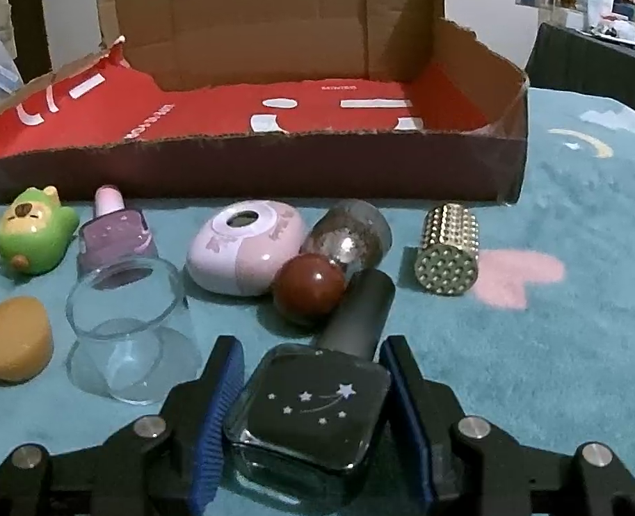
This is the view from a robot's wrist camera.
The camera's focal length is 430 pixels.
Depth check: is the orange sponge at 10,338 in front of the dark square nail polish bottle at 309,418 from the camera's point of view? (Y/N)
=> N.
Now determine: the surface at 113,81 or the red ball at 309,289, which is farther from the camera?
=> The surface at 113,81.
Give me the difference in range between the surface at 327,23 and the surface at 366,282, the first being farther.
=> 254 mm.
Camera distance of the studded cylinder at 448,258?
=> 154 mm.
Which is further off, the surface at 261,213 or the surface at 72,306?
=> The surface at 261,213.
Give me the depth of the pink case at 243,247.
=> 156 mm.
